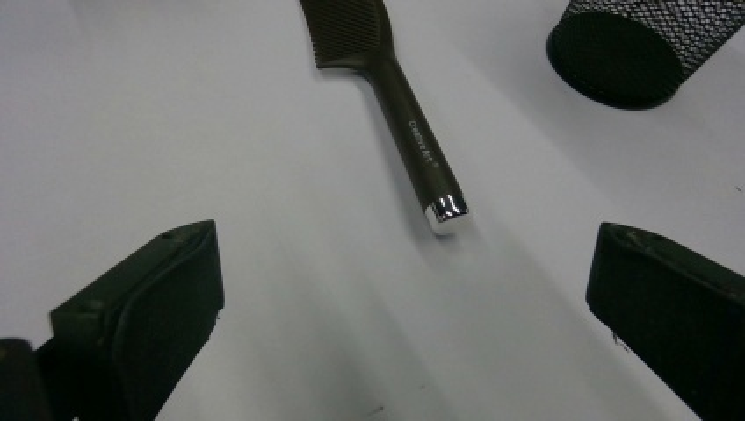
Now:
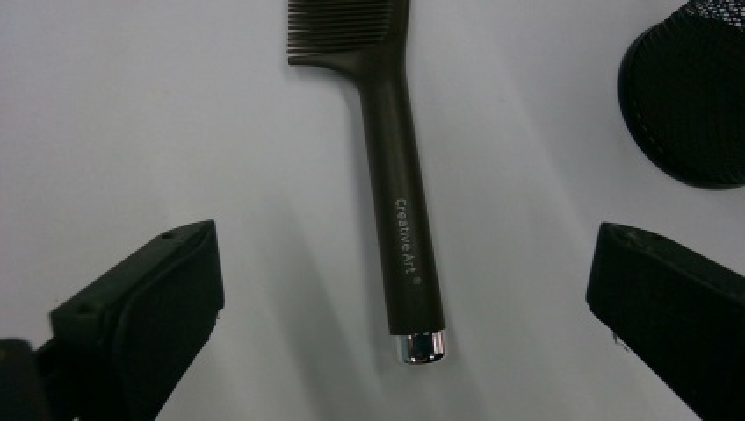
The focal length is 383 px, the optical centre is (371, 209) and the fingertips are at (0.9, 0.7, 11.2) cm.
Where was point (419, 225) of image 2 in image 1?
[428, 134]
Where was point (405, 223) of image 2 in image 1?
[418, 134]
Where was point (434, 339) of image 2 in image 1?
[456, 201]
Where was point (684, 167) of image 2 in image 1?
[621, 97]
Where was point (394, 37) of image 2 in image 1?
[385, 41]
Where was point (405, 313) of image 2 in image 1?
[429, 188]
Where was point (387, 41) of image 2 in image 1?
[381, 44]
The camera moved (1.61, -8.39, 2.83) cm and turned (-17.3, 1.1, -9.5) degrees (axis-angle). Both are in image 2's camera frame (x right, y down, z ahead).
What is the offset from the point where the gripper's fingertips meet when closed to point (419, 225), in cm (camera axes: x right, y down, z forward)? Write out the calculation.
Match in image 1: (428, 134)
Lens distortion: small
Corrected for the turn = (428, 134) rotated by (17.3, -1.1, 9.5) degrees = (449, 15)
Shift in y = 15 - 225 = -210 px
Pixels from centre = 15 - 209 = -194 px
Depth = (focal length * move down - pixels from centre * move ahead) / shift = (383 * (-8.39) - (-194) * 2.83) / (-210) = (-3213.37 - (-549.02)) / (-210) = -2664.35 / (-210) = 12.7 cm
Right of the camera = (x - centre x) * depth / focal length = (419 - 371) * 12.7 / 383 = 1.6 cm
Down from the camera = (y - centre y) * depth / focal length = (225 - 209) * 12.7 / 383 = 0.5 cm
From the fingertips = (right, down, depth) - fingertips = (1.6, 0.5, 12.7) - (0.9, 0.7, 11.2) = (0.7, -0.2, 1.5) cm
Is that point where the fingertips would close? maybe
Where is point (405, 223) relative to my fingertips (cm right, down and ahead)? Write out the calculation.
Match in image 1: (418, 134)
Lens distortion: small
Corrected for the turn = (418, 134) rotated by (17.3, -1.1, 9.5) degrees = (439, 13)
Shift in y = 13 - 223 = -210 px
Pixels from centre = 13 - 209 = -196 px
Depth = (focal length * move down - pixels from centre * move ahead) / shift = (383 * (-8.39) - (-196) * 2.83) / (-210) = (-3213.37 - (-554.68)) / (-210) = -2658.69 / (-210) = 12.7 cm
Right of the camera = (x - centre x) * depth / focal length = (405 - 371) * 12.7 / 383 = 1.1 cm
Down from the camera = (y - centre y) * depth / focal length = (223 - 209) * 12.7 / 383 = 0.5 cm
From the fingertips = (right, down, depth) - fingertips = (1.1, 0.5, 12.7) - (0.9, 0.7, 11.2) = (0.2, -0.2, 1.5) cm
Is that point where the fingertips would close? maybe
